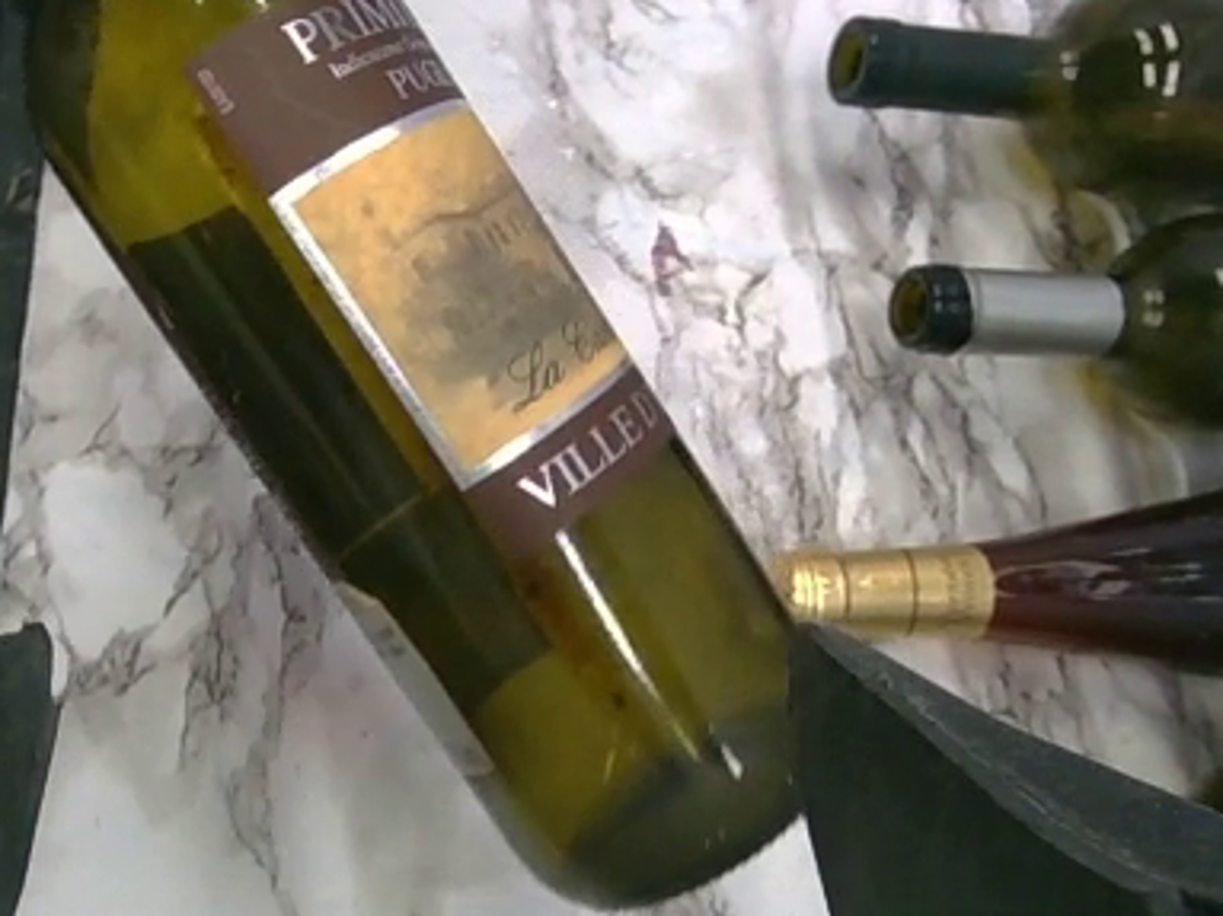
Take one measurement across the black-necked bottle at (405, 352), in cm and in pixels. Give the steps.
True span: about 6.8 cm
Edges: (252, 455), (560, 249)
Apparent span = sqrt((560 - 252)^2 + (455 - 249)^2) = 371 px
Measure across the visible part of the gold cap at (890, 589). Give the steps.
True span: about 2.6 cm
Edges: (890, 550), (890, 636)
Apparent span = 636 - 550 = 86 px
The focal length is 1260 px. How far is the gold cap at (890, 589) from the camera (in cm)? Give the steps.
Distance = focal length * true span / apparent span = 1260 * 2.6 / 86 = 38.1 cm
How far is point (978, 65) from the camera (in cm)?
42.0
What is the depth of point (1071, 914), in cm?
7.9
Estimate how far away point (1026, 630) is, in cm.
38.2
